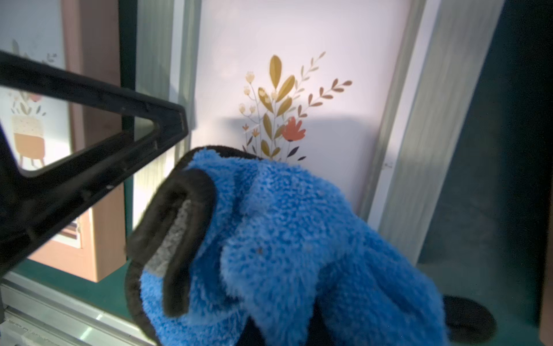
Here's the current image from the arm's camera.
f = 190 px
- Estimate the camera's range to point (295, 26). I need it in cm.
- Its depth is about 9.6 centimetres.
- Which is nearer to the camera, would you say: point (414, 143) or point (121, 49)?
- Point (414, 143) is nearer the lens.
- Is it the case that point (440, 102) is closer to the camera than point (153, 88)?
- yes
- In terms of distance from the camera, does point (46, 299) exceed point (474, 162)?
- yes
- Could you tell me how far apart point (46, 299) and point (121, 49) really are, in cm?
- ~21.7 centimetres
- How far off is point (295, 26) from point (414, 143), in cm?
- 7.8 centimetres or so.
